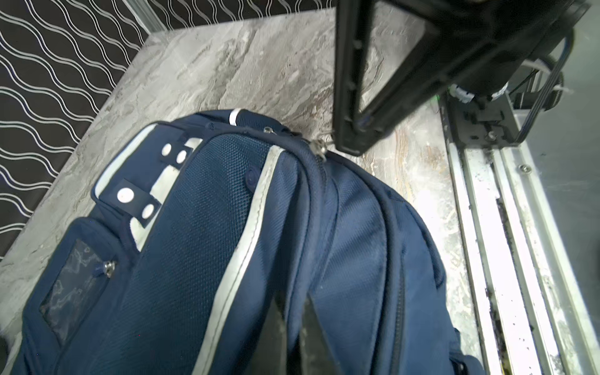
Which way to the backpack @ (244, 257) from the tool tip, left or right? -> Left, no doubt.
